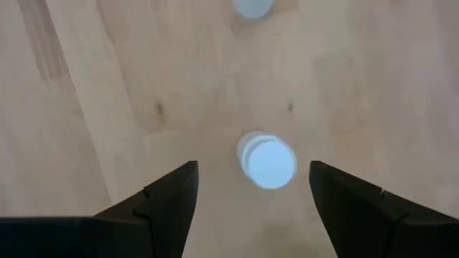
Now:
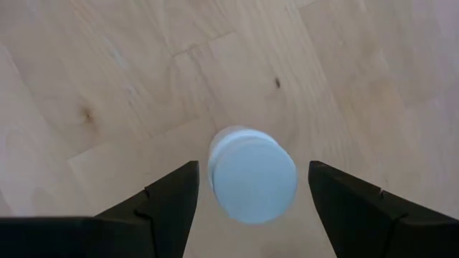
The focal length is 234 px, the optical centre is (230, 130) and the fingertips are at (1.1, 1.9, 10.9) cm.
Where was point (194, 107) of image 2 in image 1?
[232, 114]
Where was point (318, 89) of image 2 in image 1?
[317, 115]
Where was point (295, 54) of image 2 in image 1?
[306, 89]
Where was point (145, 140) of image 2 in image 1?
[196, 132]
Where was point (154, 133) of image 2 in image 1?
[202, 128]
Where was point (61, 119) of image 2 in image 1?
[142, 109]
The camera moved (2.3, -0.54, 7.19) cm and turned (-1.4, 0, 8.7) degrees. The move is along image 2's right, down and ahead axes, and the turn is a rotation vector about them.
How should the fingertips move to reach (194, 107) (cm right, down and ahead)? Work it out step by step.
Match in image 1: (232, 114)
Lens distortion: small
Corrected for the turn = (232, 114) rotated by (1.4, 0, -8.7) degrees = (229, 108)
Shift in x = 229 - 194 = 35 px
Pixels from centre = 229 - 230 = -1 px
Depth = (focal length × move right - pixels from centre × move ahead) / shift = (234 × 2.3 - (-1) × 7.19) / 35 = (538.2 - (-7.19)) / 35 = 545.39 / 35 = 15.6 cm
Right of the camera = (x - centre x) × depth / focal length = (194 - 230) × 15.6 / 234 = -2.4 cm
Down from the camera = (y - centre y) × depth / focal length = (107 - 130) × 15.6 / 234 = -1.5 cm
From the fingertips = (right, down, depth) - fingertips = (-2.4, -1.5, 15.6) - (1.1, 1.9, 10.9) = (-3.5, -3.4, 4.7) cm
Between the fingers? no
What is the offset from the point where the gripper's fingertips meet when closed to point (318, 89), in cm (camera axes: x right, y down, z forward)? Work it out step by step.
Match in image 1: (317, 115)
Lens distortion: small
Corrected for the turn = (317, 115) rotated by (1.4, 0, -8.7) degrees = (314, 96)
Shift in y = 96 - 89 = 7 px, too small to triangulate
Depth ≈ 16.2 cm
Right of the camera = (x - centre x) × depth / focal length = (318 - 230) × 16.2 / 234 = 6.1 cm
Down from the camera = (y - centre y) × depth / focal length = (89 - 130) × 16.2 / 234 = -2.8 cm
From the fingertips = (right, down, depth) - fingertips = (6.1, -2.8, 16.2) - (1.1, 1.9, 10.9) = (5.0, -4.7, 5.3) cm
Between the fingers? no
